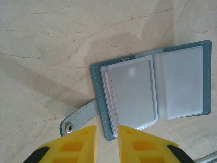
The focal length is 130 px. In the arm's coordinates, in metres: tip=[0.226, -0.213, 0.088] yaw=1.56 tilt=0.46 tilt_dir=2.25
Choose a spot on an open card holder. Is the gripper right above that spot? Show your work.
Open card holder: pixel (152, 88)
Going straight down, the gripper lands at: (86, 102)
Error right in the image ≈ 0.087 m
Error up in the image ≈ 0.012 m
Image right, in the arm's axes = (cos(yaw), sin(yaw)) = (cos(1.56), sin(1.56)) = (0.011, 1.000)
Image up, in the arm's axes = (-sin(yaw), cos(yaw)) = (-1.000, 0.011)
Move = error right * image right + error up * image up = 0.087 * (0.011, 1.000) + 0.012 * (-1.000, 0.011) = (-0.011, 0.087) m
New position = tip + move = (0.226, -0.213) + (-0.011, 0.087) = (0.215, -0.126) m
Distance to move = sqrt((-0.011)^2 + 0.087^2) = 0.088 m
Lined up (within 0.02 m)? 0.088 >= 0.02, so no
